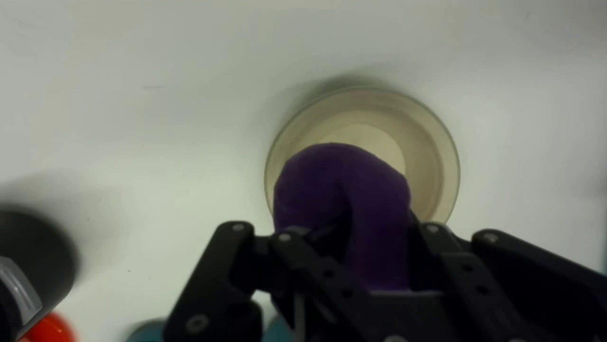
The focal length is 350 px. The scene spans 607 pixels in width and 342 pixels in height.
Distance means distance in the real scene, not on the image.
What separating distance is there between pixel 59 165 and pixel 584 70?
46.1cm

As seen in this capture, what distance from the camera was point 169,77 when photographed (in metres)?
0.292

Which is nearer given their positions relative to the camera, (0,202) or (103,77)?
(103,77)

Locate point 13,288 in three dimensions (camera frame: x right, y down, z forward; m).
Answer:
(-0.221, 0.088, 0.265)

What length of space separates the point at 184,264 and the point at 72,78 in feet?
0.646

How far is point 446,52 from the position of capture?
281mm

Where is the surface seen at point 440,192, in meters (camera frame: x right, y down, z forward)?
(0.109, 0.016, 0.280)

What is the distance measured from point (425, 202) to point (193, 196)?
21.0 cm

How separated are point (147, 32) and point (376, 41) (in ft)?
0.604

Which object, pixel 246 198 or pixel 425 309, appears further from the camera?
pixel 246 198

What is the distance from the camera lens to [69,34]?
0.283 metres

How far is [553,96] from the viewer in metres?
0.291

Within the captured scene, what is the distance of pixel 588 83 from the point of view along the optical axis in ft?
0.940

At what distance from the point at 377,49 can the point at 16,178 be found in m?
0.347

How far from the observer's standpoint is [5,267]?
267 millimetres

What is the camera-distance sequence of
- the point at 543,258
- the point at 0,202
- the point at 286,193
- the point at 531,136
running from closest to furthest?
the point at 543,258 < the point at 286,193 < the point at 531,136 < the point at 0,202

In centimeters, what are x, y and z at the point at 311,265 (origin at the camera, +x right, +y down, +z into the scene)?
(0.2, 2.8, 10.4)

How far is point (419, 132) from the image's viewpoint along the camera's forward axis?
0.899 ft

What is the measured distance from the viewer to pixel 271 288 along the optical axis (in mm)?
97

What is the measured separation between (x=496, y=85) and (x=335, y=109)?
0.138 meters

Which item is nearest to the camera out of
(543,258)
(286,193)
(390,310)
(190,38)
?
(390,310)

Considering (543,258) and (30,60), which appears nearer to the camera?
(543,258)

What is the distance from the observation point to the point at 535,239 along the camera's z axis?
0.335 m
